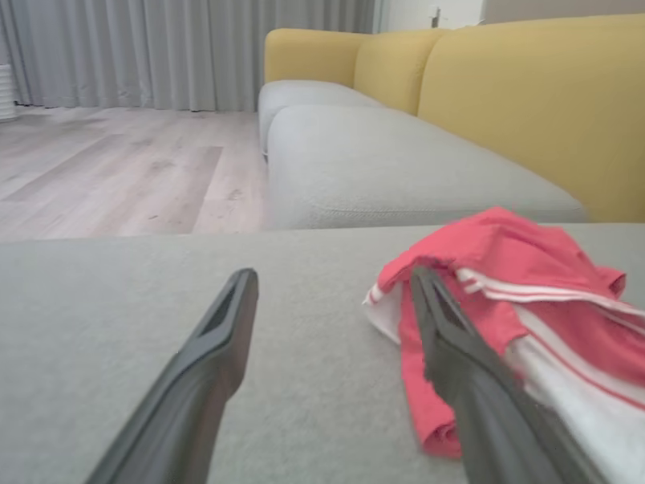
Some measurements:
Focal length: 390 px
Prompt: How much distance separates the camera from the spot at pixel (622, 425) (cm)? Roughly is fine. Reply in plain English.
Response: The spot at pixel (622, 425) appears at a camera distance of 20 cm.

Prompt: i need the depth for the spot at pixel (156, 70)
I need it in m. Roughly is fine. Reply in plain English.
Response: In this image, the depth of the spot at pixel (156, 70) is roughly 3.30 m.

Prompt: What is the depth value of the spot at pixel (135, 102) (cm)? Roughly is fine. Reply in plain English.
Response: The z-distance from the camera to the spot at pixel (135, 102) is 338 cm.

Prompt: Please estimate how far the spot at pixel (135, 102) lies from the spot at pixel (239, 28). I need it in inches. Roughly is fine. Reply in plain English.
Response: The spot at pixel (135, 102) and the spot at pixel (239, 28) are 43 in apart.

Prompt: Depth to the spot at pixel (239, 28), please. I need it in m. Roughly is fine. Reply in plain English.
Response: The distance from the camera to the spot at pixel (239, 28) is 3.27 m.

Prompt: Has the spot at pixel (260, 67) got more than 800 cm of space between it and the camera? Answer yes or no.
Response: no

